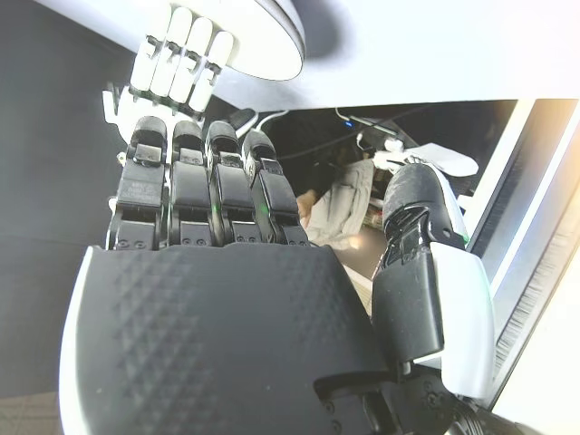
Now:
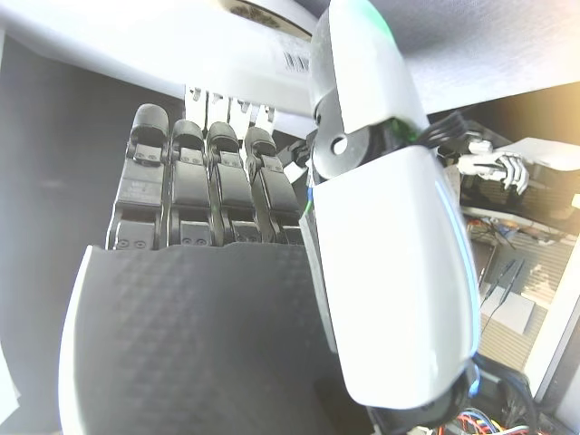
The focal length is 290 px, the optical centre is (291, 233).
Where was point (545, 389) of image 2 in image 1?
hidden
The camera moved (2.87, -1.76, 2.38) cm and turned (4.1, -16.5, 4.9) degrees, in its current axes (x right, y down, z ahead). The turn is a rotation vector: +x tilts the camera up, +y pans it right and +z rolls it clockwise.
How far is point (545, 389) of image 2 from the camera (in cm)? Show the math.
In image 1: hidden, so can't triangulate
Estimated depth ~ 38.0 cm
